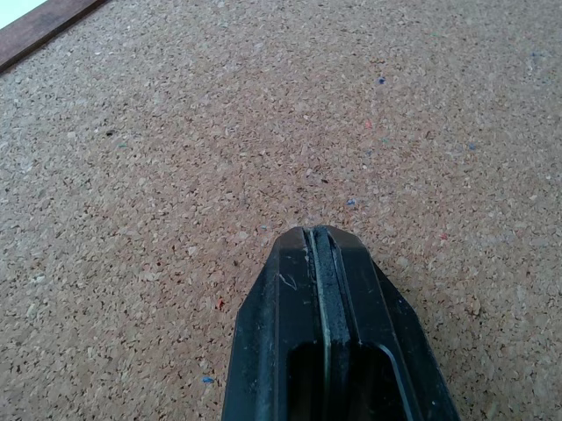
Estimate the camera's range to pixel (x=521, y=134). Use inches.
roughly 5.2 in
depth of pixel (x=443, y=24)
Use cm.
roughly 16.3 cm
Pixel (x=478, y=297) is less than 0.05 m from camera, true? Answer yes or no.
no
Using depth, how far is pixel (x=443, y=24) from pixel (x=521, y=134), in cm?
roughly 6.9 cm
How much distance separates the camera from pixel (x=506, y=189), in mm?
roughly 121 mm
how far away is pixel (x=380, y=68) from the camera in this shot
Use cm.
roughly 14.6 cm
